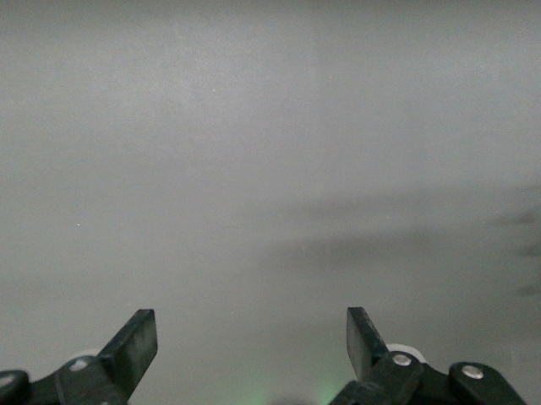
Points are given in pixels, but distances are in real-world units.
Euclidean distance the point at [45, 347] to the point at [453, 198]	811 mm
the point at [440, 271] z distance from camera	600 mm
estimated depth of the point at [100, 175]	553 mm
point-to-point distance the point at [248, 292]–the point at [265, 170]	228 mm
